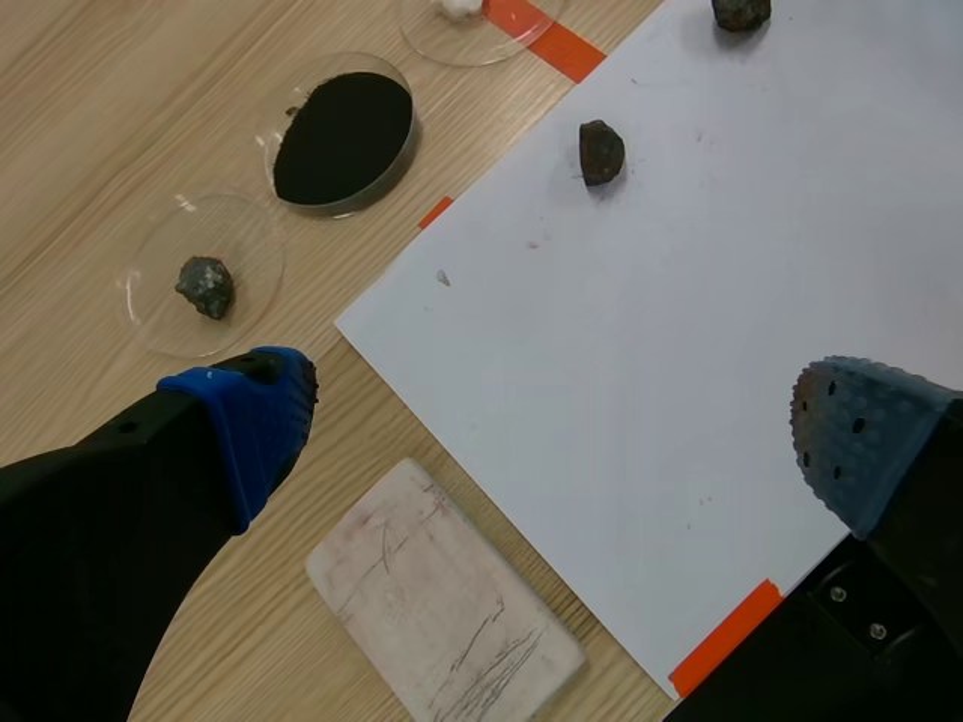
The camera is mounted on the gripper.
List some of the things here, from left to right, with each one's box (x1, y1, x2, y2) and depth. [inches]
- clear petri dish: [117, 194, 284, 358]; 11.9 in
- dark brown rock: [175, 257, 235, 320]; 10.9 in
- clear petri dish: [254, 53, 421, 218]; 12.5 in
- black powder: [274, 72, 414, 205]; 11.7 in
- white paper sheet: [339, 0, 963, 695]; 9.7 in
- clear petri dish: [396, 0, 567, 66]; 11.7 in
- dark brown rock: [579, 120, 626, 187]; 9.9 in
- orange tape strip: [670, 581, 782, 698]; 8.3 in

